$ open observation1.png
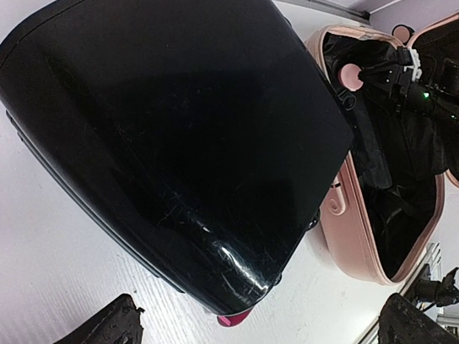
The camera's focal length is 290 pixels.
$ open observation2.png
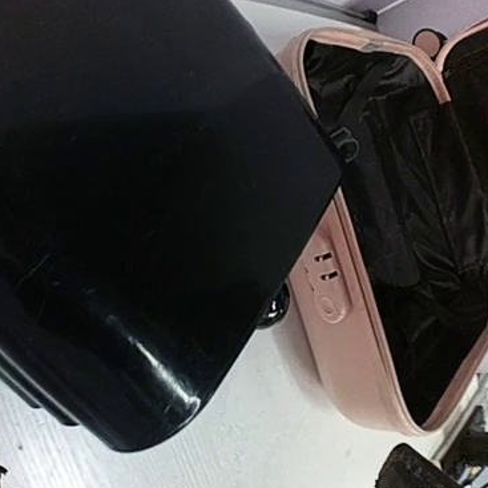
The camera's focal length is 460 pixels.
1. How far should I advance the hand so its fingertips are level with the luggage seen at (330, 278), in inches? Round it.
Looks like 10 inches.
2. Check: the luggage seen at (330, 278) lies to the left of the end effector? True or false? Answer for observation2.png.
False
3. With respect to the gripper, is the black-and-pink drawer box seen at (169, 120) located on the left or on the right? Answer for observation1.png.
Confirmed: left.
